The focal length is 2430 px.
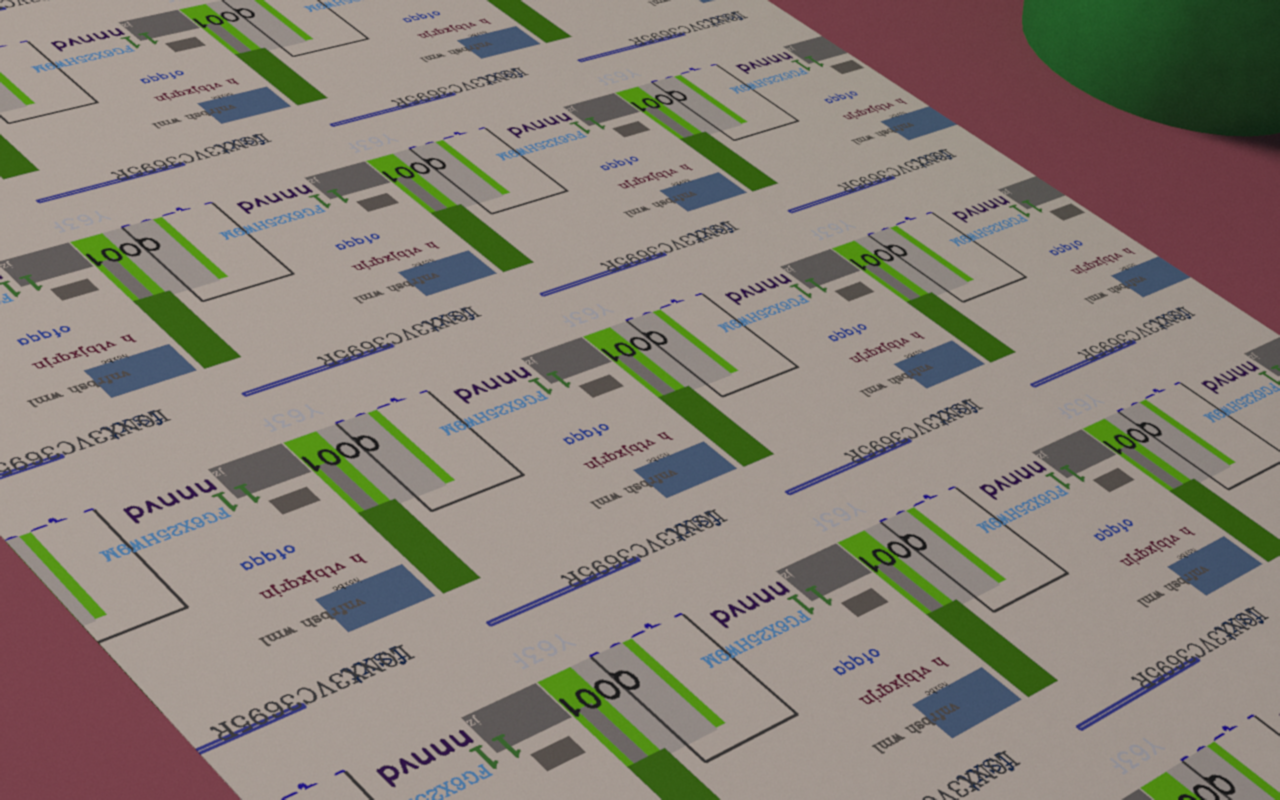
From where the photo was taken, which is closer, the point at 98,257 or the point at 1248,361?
the point at 98,257

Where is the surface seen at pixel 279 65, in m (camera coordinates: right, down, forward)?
(-0.063, -0.058, 0.425)

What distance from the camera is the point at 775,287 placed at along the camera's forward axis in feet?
1.300

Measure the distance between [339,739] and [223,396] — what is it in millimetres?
69

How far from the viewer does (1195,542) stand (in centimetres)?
36.1

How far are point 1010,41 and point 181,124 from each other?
17.4 centimetres

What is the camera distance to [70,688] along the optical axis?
294 mm

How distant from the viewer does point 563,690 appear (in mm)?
310

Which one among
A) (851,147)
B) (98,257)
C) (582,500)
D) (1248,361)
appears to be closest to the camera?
(582,500)

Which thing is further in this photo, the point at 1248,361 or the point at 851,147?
the point at 851,147

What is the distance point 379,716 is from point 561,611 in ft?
0.108

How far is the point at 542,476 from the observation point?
345 millimetres

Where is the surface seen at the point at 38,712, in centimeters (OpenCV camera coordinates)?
(-7.2, 3.7, 29.0)

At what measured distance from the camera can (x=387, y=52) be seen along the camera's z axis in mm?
436

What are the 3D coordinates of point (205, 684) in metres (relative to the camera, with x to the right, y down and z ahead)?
(-0.053, 0.035, 0.299)

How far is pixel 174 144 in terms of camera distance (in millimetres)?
398

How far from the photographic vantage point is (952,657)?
0.329m

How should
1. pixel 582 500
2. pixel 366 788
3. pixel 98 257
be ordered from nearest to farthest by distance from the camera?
pixel 366 788 < pixel 582 500 < pixel 98 257

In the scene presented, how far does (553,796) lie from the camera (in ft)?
0.966

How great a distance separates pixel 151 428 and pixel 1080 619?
0.132 metres

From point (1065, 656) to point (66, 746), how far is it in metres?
0.135

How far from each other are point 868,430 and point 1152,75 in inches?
5.20
